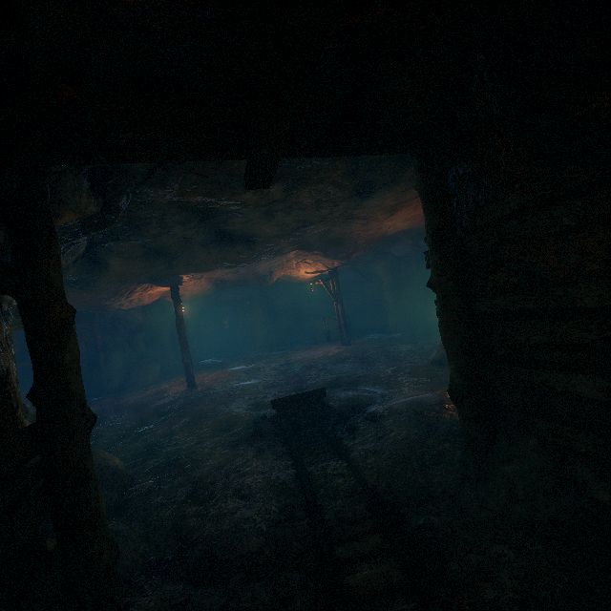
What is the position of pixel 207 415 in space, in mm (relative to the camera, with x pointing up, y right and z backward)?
(-3246, -2880, -8992)

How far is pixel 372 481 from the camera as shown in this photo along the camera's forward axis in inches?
163

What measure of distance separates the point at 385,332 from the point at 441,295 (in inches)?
702

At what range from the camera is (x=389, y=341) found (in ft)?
56.4

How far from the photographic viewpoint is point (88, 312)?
51.7ft

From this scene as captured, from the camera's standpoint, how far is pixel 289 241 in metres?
9.55

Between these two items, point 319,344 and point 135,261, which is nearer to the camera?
point 135,261

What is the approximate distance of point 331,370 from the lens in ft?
39.3

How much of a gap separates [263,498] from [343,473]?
118 cm

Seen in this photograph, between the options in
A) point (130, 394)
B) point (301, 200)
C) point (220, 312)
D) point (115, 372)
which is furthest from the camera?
point (220, 312)

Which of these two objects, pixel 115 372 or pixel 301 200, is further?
pixel 115 372

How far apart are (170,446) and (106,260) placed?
16.5ft

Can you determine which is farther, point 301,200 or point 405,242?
point 405,242

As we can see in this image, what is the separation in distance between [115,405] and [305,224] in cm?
1121

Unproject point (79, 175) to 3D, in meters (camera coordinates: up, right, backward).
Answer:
(1.74, -3.02, -4.08)

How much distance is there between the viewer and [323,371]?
12.1 meters

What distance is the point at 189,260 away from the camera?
8984 millimetres

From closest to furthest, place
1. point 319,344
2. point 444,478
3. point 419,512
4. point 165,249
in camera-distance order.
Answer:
point 419,512, point 444,478, point 165,249, point 319,344

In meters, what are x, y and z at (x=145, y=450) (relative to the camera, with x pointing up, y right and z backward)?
(-3.35, -3.71, -7.09)

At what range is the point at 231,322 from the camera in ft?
113

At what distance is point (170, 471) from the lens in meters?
5.71

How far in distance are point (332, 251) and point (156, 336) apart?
584 inches

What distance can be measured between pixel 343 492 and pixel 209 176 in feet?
16.3
